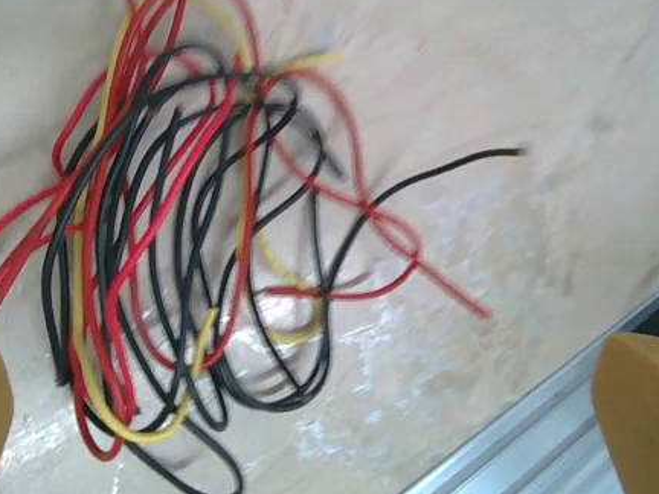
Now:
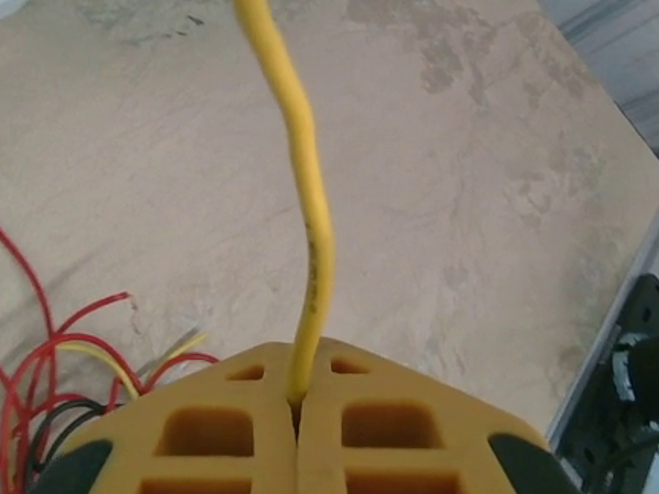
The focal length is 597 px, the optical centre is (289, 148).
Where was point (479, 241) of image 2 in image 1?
[639, 101]
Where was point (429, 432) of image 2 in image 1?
on the gripper
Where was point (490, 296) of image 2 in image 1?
[627, 161]
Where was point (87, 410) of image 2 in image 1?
[194, 81]
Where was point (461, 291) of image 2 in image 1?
[601, 143]
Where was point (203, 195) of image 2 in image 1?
out of view
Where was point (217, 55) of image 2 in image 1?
out of view
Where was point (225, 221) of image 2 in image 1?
out of view
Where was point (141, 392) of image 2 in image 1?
[255, 86]
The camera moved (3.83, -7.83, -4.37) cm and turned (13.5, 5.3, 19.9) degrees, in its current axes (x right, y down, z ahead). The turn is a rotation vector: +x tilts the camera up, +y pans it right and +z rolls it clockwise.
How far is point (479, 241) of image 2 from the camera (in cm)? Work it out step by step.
Same point in image 1: (639, 101)
Lens distortion: small
With the camera's turn undone = (639, 101) rotated by (-13.5, -5.3, -19.9) degrees = (555, 137)
Parallax in y = 137 - 241 = -104 px
Pixels from centre = 137 - 148 = -11 px
Depth = (focal length * move down - pixels from centre * move ahead) / parallax = (597 * (-7.83) - (-11) * (-4.37)) / (-104) = (-4674.51 - 48.07) / (-104) = -4722.58 / (-104) = 45.4 cm
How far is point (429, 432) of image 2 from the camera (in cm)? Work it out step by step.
Same point in image 1: it moves with the camera, so can't triangulate
Depth by eye ~ 6.8 cm
